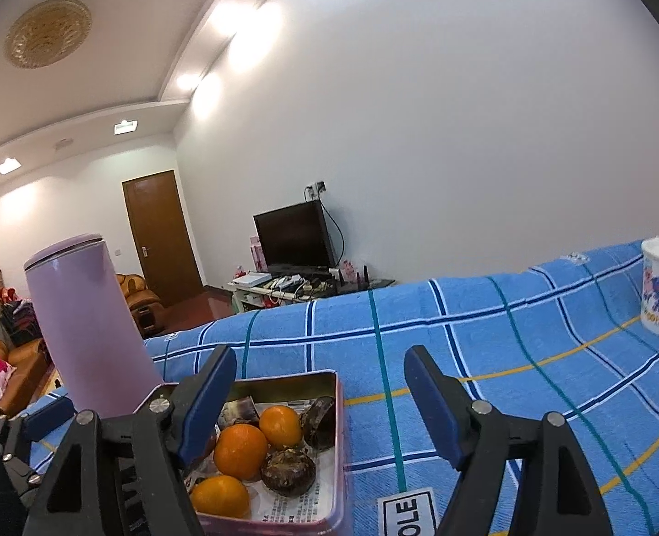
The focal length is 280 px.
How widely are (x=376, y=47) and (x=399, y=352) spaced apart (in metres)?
1.580

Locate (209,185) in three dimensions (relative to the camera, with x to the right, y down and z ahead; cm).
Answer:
(-143.9, -100.4, 308.0)

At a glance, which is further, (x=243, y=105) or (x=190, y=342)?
(x=243, y=105)

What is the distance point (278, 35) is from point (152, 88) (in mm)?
1983

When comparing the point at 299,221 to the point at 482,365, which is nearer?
the point at 482,365

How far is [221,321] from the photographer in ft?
1.232

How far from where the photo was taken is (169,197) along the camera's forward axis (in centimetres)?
376.4

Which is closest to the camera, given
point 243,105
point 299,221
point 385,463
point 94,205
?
point 385,463

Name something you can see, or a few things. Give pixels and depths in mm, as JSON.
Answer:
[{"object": "dark brown fruit", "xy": [288, 472], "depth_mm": 155}]

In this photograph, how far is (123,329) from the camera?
25.7 cm

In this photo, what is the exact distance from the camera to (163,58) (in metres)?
1.969

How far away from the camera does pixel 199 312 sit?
3.297 metres

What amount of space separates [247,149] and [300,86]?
87.8cm

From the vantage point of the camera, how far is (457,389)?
80 millimetres

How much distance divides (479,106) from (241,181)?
216.6cm

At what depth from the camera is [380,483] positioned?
152 mm

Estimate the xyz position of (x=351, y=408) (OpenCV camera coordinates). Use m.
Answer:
(0.022, 0.131, 0.241)

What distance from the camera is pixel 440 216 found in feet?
4.266
